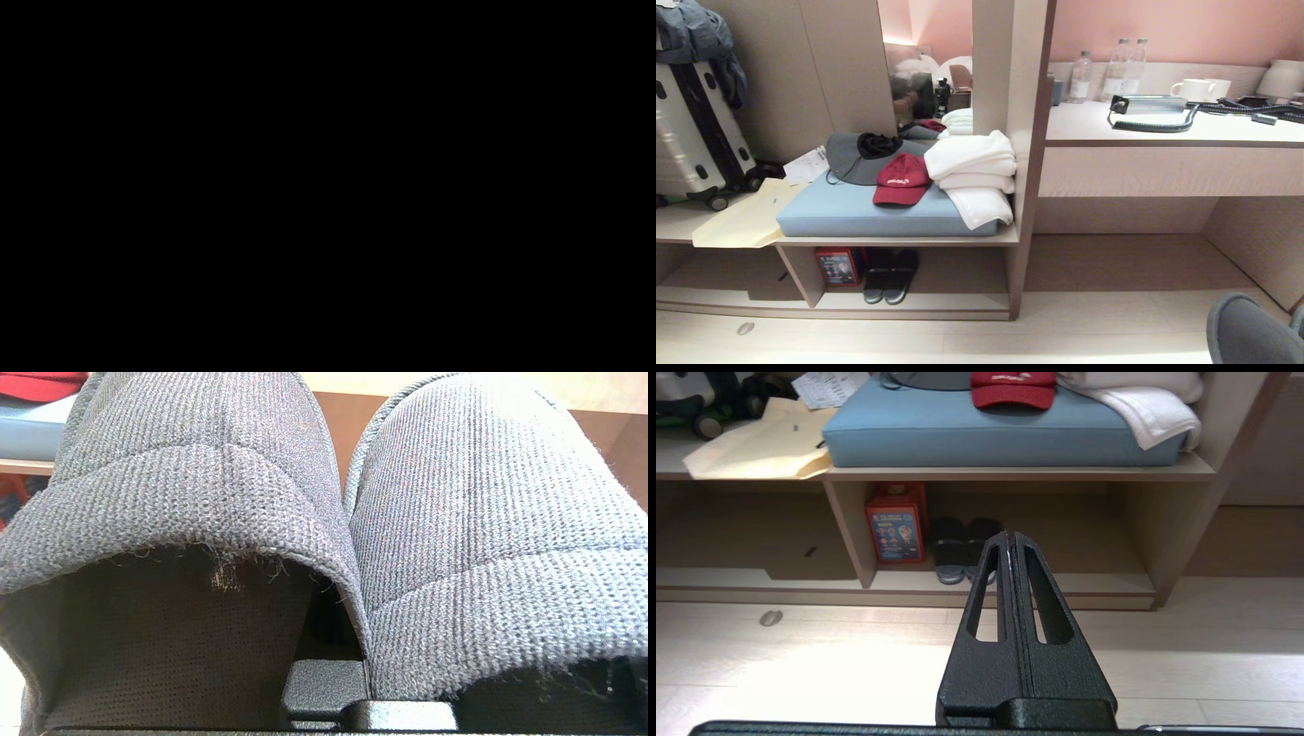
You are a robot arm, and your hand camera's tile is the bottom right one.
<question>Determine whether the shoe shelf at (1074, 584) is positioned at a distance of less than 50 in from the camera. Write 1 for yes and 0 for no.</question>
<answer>1</answer>
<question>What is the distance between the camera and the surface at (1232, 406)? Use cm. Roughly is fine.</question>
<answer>Roughly 61 cm</answer>
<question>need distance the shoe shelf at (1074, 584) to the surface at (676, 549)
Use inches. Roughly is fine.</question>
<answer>Roughly 49 in</answer>
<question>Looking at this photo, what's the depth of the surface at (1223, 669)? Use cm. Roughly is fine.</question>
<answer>Roughly 79 cm</answer>
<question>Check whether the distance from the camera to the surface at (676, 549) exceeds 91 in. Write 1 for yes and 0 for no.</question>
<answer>0</answer>
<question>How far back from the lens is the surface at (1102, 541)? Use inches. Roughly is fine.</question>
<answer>Roughly 41 in</answer>
